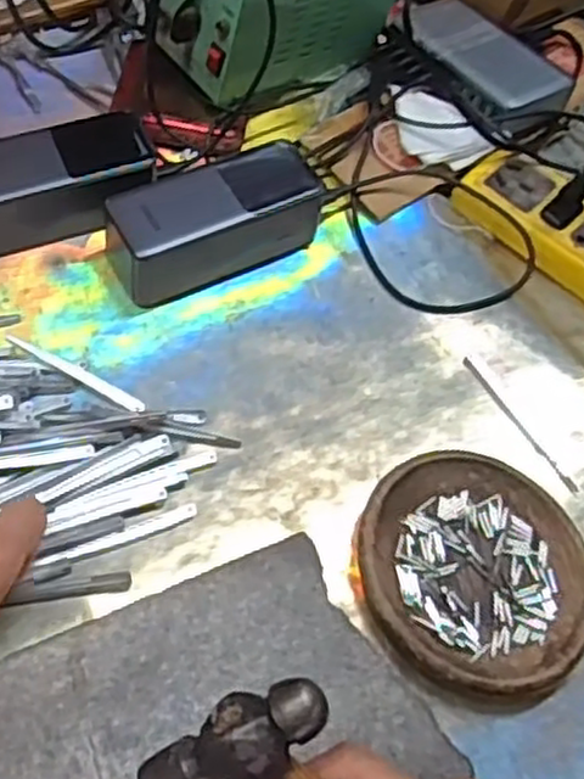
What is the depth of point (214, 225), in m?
0.505
